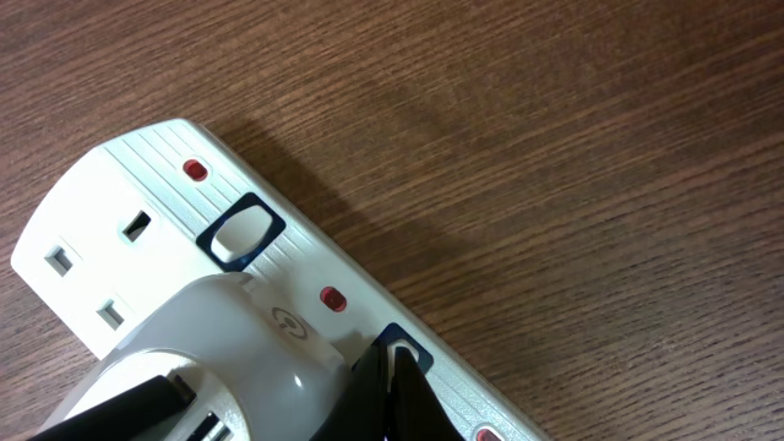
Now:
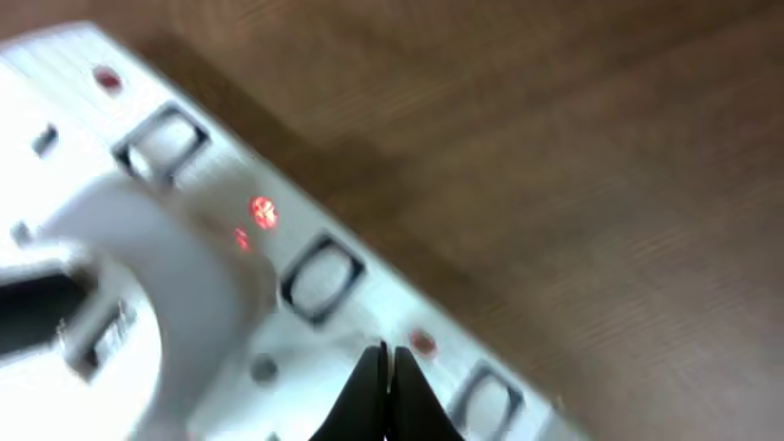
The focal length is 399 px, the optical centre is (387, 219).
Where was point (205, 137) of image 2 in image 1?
[280, 226]
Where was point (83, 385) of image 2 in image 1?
out of view
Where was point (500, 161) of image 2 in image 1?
[564, 247]
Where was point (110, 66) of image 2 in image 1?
[199, 160]
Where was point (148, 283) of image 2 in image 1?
[243, 398]
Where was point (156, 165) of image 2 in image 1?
[236, 252]
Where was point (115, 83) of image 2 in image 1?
[202, 176]
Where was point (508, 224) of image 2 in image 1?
[573, 312]
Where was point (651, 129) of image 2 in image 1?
[724, 218]
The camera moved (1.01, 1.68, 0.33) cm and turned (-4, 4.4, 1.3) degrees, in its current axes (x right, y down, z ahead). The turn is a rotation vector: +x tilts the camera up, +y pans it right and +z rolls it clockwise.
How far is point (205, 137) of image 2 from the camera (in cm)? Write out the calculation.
In image 1: (280, 226)
Lens distortion: small
Without the rotation = (280, 226) rotated by (4, -4.4, -1.3) degrees = (246, 201)
Shift in y = 201 - 137 = 64 px
Pixels from centre = 201 - 219 = -18 px
Depth = (focal length * move down - pixels from centre * move ahead) / shift = (399 * 1.68 - (-18) * 0.33) / 64 = (670.32 - (-5.94)) / 64 = 676.26 / 64 = 10.6 cm
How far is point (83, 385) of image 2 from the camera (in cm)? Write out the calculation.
In image 1: out of view, so can't triangulate
Estimated depth ~ 6.7 cm
